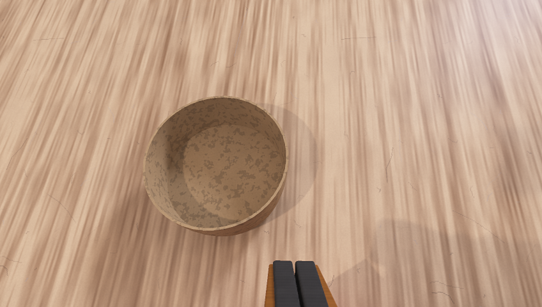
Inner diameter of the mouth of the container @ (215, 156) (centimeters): 8
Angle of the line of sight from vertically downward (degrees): 25
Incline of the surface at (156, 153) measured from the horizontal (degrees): 86
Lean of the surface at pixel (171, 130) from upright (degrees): 4
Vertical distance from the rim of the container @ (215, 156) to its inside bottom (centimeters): 3
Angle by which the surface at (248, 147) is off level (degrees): 0
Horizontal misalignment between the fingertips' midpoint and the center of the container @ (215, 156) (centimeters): 9
